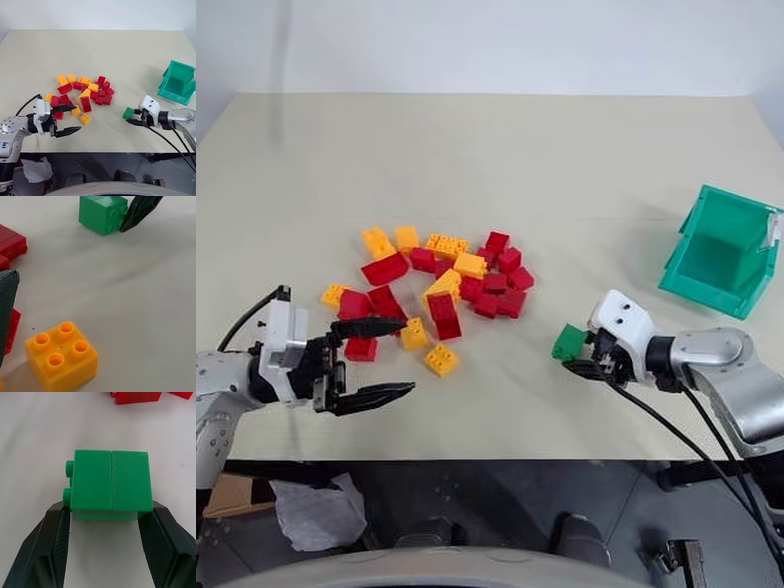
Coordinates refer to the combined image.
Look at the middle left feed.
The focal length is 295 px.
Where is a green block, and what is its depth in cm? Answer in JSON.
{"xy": [103, 210], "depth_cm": 27.8}
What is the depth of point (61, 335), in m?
0.165
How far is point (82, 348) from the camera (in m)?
0.164
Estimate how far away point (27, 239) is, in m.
0.277
